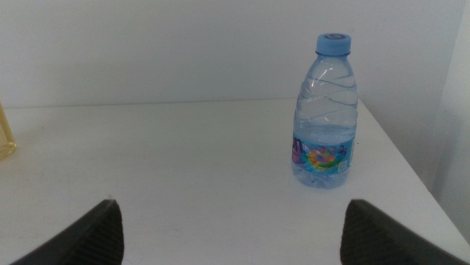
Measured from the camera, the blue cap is 332 mm away.
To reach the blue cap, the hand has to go right.
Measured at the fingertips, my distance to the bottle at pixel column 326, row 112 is 270 mm.
